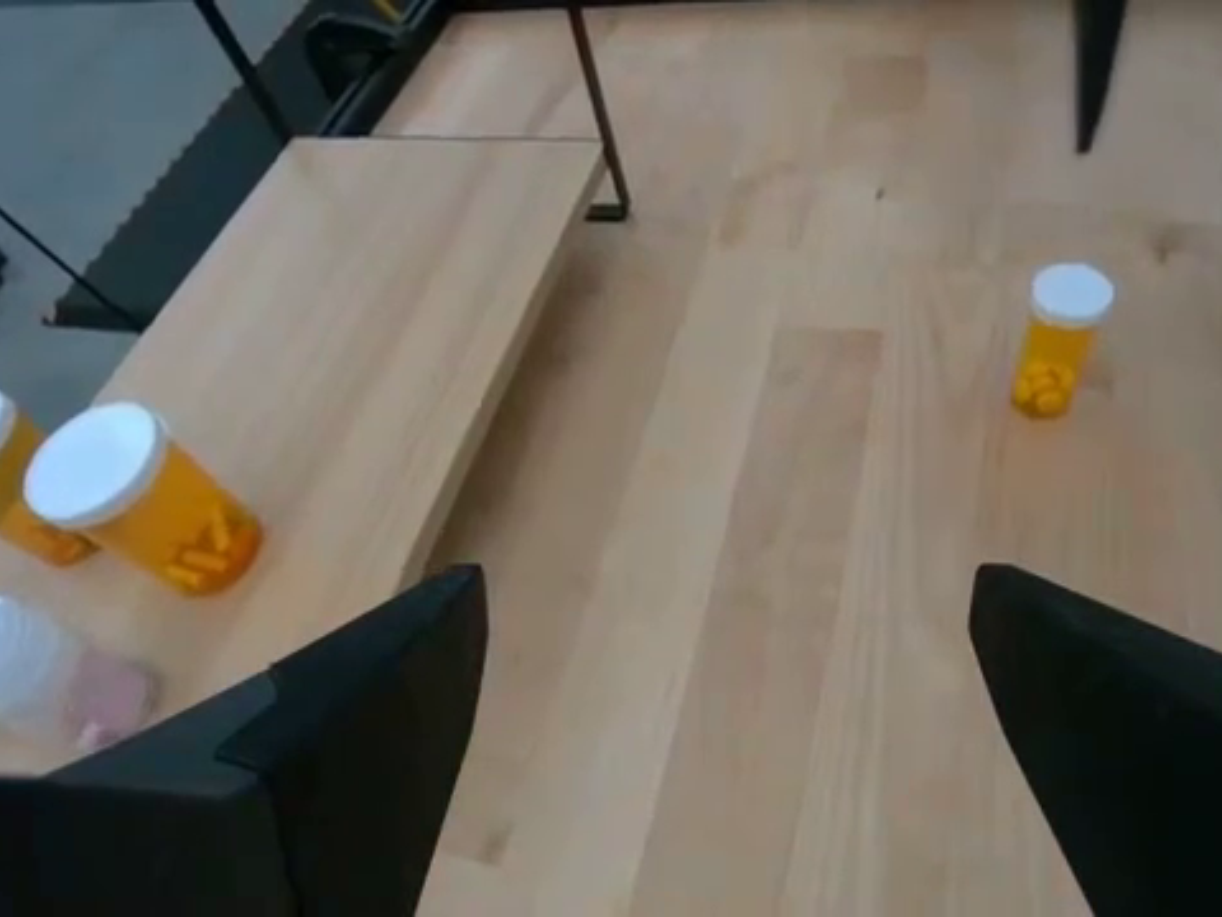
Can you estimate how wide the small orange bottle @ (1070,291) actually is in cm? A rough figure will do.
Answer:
Roughly 2 cm.
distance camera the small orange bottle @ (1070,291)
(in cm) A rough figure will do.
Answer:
Somewhere near 29 cm.
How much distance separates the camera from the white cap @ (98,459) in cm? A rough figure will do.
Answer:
26 cm or so.
